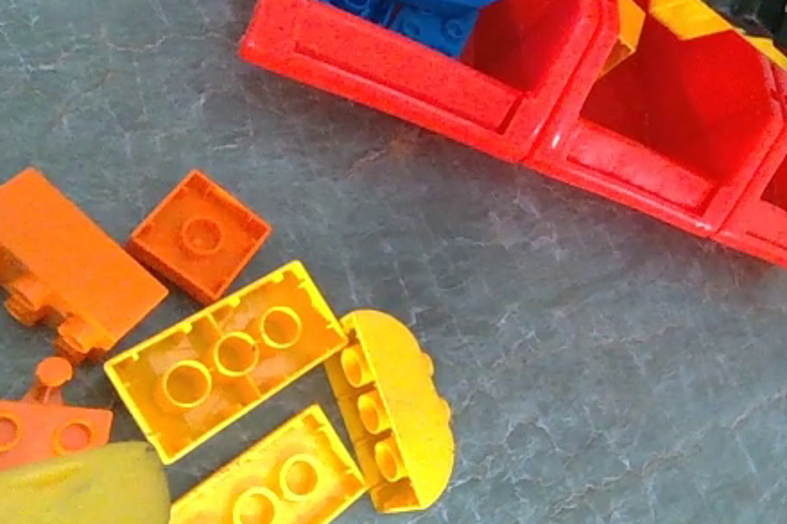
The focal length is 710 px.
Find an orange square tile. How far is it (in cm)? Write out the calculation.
Pixel: (201, 235)
Endpoints: (158, 206), (240, 270)
Size in pixels = √((240 - 158)² + (270 - 206)²) = 104 px
True size ≈ 3.2 cm
Depth = focal length × true size / size in pixels = 710 × 3.2 / 104 = 21.8 cm
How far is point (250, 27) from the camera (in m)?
0.235
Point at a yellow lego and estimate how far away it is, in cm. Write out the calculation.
Pixel: (196, 375)
Endpoints: (134, 415), (320, 296)
Size in pixels = √((320 - 134)² + (415 - 296)²) = 221 px
True size ≈ 6.3 cm
Depth = focal length × true size / size in pixels = 710 × 6.3 / 221 = 20.2 cm
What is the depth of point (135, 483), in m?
0.089
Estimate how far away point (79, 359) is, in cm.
19.0
